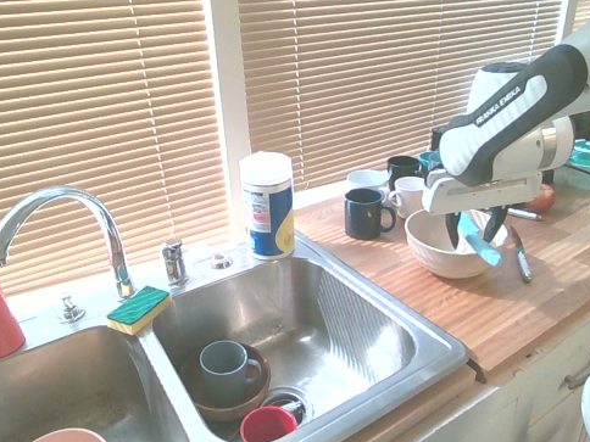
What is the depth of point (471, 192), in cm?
82.0
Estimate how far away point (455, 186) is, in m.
0.808
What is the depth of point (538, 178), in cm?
81.1
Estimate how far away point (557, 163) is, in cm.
66.5
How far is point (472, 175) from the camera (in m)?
0.641
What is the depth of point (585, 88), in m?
0.481
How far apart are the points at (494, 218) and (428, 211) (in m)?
0.140
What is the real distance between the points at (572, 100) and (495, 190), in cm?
34.8
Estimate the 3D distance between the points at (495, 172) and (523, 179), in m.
0.220
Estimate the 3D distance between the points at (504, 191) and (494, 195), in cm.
1.7
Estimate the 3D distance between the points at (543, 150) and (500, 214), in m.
0.247
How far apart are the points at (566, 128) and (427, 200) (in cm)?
24.4
